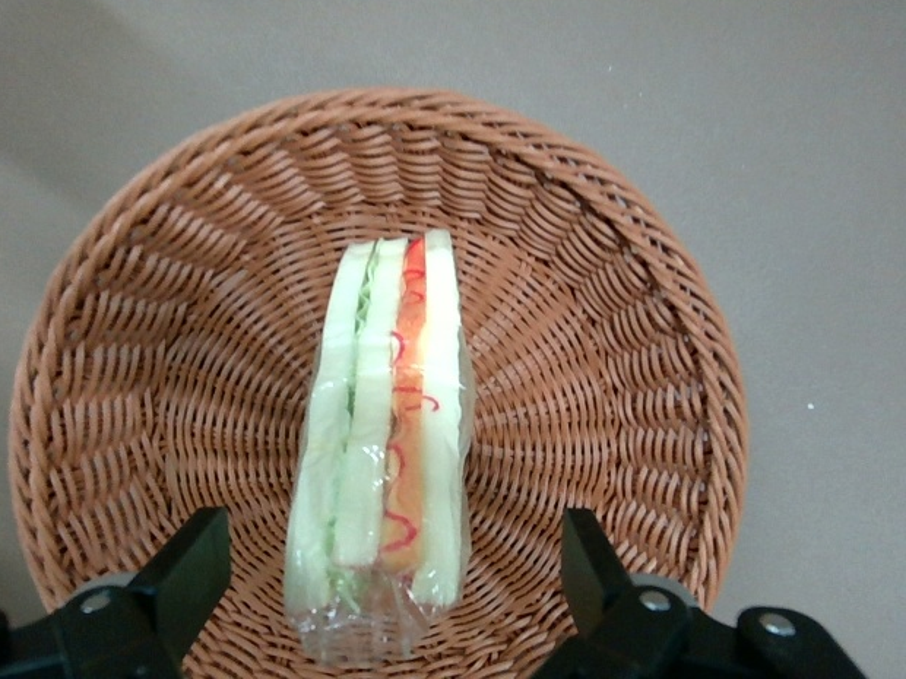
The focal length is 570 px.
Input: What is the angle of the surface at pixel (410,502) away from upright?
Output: 48 degrees.
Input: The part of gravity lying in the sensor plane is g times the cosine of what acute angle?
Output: 85 degrees.
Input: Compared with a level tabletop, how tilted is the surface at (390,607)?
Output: 8 degrees.
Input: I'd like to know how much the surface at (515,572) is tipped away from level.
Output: 5 degrees.
